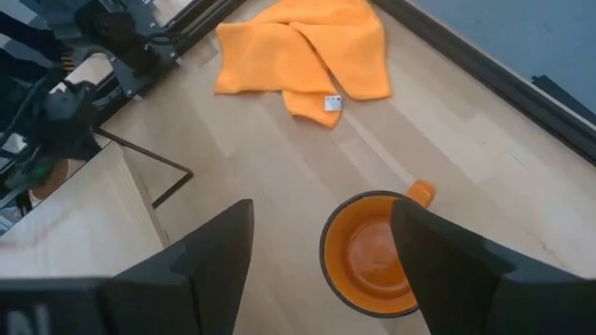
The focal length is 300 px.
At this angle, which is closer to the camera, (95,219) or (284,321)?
(95,219)

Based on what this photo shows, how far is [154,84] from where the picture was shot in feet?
1.891

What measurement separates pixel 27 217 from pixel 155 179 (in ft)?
0.565

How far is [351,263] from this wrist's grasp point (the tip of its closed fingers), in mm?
266

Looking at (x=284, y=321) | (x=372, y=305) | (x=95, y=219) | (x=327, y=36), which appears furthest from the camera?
(x=327, y=36)

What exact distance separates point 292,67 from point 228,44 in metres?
0.134

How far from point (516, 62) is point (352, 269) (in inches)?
49.94

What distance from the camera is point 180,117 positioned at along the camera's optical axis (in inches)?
20.85

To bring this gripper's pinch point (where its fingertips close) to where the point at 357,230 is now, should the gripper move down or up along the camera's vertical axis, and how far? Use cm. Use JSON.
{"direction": "down", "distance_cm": 5.7}

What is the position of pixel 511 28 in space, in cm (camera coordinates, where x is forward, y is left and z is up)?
(122.5, -87.7, 56.7)

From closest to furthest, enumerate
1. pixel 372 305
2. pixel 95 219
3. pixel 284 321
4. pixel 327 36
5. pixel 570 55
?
pixel 372 305 → pixel 95 219 → pixel 284 321 → pixel 327 36 → pixel 570 55

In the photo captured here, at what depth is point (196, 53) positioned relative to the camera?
0.566 meters

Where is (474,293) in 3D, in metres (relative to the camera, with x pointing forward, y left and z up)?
(0.065, -0.038, -0.028)

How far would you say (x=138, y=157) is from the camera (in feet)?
1.732

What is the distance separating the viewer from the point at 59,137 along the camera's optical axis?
38.3 cm

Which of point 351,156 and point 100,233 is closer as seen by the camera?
point 100,233

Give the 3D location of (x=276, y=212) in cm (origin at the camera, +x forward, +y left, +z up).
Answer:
(42.1, 3.0, -6.4)

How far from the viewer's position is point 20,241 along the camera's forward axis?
350 mm

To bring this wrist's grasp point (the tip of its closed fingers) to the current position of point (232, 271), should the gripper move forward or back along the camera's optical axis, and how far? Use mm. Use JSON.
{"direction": "back", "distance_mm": 30}

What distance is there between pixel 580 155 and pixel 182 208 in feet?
1.693

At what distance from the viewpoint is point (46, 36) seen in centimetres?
208.1

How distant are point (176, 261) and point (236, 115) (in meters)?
0.447

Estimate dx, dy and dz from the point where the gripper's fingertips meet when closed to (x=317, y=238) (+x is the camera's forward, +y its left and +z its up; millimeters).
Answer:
(283, -14, -75)

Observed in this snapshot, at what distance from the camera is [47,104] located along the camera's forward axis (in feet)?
1.252

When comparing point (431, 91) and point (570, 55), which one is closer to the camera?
point (431, 91)

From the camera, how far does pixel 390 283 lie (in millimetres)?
337

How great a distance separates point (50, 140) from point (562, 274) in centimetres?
49.4
